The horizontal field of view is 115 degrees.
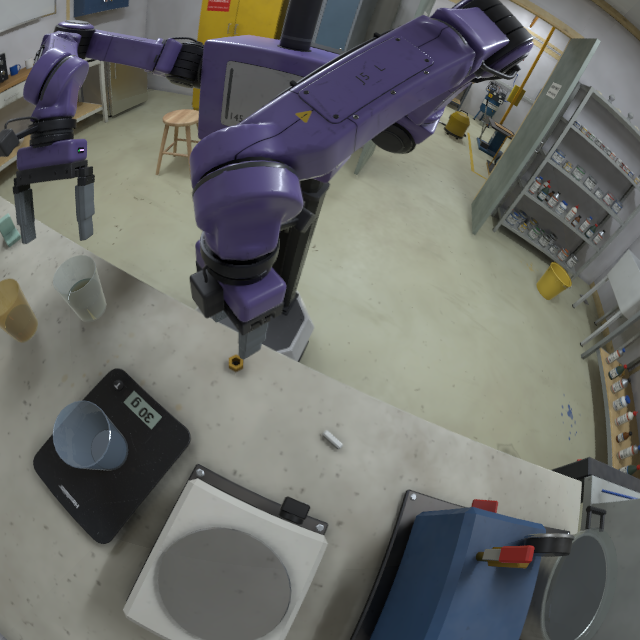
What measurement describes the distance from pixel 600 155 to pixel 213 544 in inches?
145.81

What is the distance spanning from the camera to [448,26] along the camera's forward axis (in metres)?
0.170

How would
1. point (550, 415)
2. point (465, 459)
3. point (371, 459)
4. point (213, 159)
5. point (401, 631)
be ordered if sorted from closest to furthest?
1. point (213, 159)
2. point (401, 631)
3. point (371, 459)
4. point (465, 459)
5. point (550, 415)

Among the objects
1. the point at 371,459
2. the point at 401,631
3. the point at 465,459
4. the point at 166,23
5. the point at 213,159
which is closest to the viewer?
the point at 213,159

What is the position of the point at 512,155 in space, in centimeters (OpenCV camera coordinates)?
(166.2, -142.0, 214.2)

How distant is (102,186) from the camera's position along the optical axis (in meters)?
1.846

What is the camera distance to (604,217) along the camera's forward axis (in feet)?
7.508

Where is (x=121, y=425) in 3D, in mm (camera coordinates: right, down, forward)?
(-279, 148, 370)

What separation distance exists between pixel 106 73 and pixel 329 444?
378.7cm

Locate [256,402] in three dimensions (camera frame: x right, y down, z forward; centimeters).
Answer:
(-9.6, 12.4, 46.2)

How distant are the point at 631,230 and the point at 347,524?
4.021 m

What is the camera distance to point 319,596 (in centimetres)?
32.0

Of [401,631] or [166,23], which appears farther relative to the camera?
[166,23]

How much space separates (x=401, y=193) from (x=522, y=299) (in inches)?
55.04

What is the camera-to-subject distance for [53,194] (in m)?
1.699

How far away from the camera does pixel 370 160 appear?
2863mm

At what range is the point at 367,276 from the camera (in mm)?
1924

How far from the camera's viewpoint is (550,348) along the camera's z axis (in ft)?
6.715

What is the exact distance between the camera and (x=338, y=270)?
74.46 inches

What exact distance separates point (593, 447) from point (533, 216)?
2.345m

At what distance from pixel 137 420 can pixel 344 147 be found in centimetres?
42.0

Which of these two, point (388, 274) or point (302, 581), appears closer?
point (302, 581)

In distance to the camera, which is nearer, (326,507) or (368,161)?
(326,507)
